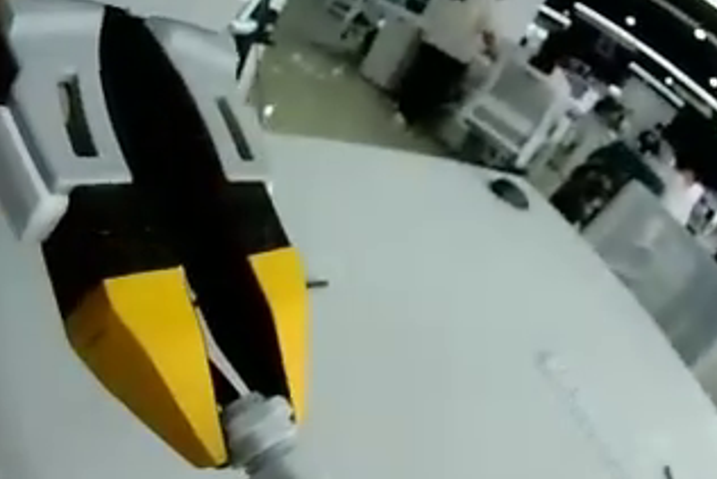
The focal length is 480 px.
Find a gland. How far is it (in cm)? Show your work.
Position in the image: (277, 466)
Opposite edges: (243, 472), (302, 443)
Size in the image = sqrt((302 - 243)^2 + (472 - 443)^2) = 66 px
Actual size ≈ 1.6 cm
Depth = focal length * actual size / size in the image = 480 * 1.6 / 66 = 11.6 cm
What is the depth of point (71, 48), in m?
0.099
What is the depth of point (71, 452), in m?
0.257
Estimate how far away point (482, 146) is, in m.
2.661
